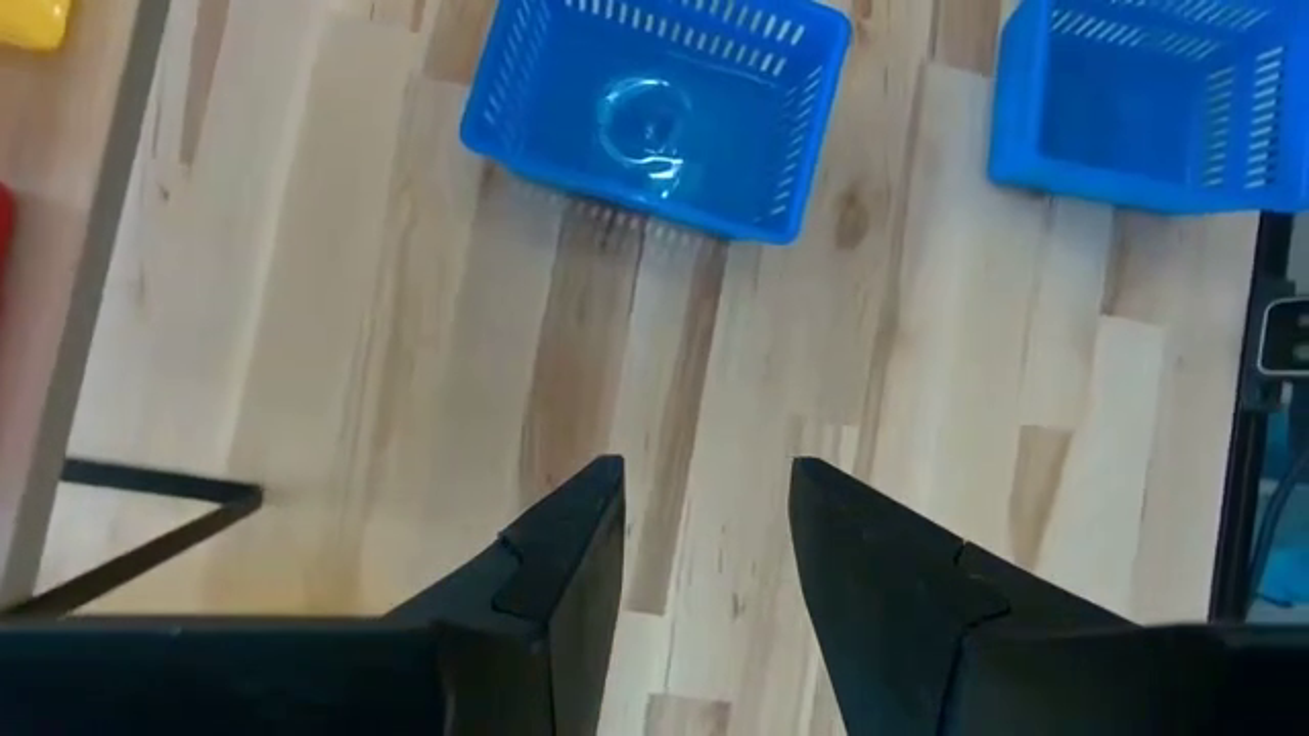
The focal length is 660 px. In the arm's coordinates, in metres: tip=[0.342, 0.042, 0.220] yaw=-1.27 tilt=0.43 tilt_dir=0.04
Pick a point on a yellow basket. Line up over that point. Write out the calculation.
Yellow basket: at (37, 39)
Spot straight below the gripper: (628, 441)
Gap right in the picture ≈ -0.168 m
Gap up in the picture ≈ 0.114 m
Picture right, in the arm's axes = (cos(yaw), sin(yaw)) = (cos(-1.27), sin(-1.27)) = (0.296, -0.955)
Picture up, in the arm's axes = (-sin(yaw), cos(yaw)) = (0.955, 0.296)
Move = gap right × picture right + gap up × picture up = -0.168 × (0.296, -0.955) + 0.114 × (0.955, 0.296) = (0.059, 0.194) m
Goal = tip + move = (0.342, 0.042) + (0.059, 0.194) = (0.401, 0.236) m
Length of the move = √(0.059² + 0.194²) = 0.203 m
Lined up before moving (within 0.02 m)? 0.203 ≥ 0.02, so no
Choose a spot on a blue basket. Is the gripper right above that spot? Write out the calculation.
Blue basket: at (651, 101)
Spot straight below the gripper: (628, 441)
Gap right in the picture ≈ 0.012 m
Gap up in the picture ≈ 0.181 m
Picture right, in the arm's axes = (cos(yaw), sin(yaw)) = (cos(-1.27), sin(-1.27)) = (0.296, -0.955)
Picture up, in the arm's axes = (-sin(yaw), cos(yaw)) = (0.955, 0.296)
Move = gap right × picture right + gap up × picture up = 0.012 × (0.296, -0.955) + 0.181 × (0.955, 0.296) = (0.176, 0.042) m
Goal = tip + move = (0.342, 0.042) + (0.176, 0.042) = (0.518, 0.084) m
Length of the move = √(0.176² + 0.042²) = 0.181 m
Lined up (within 0.02 m)? 0.181 ≥ 0.02, so no
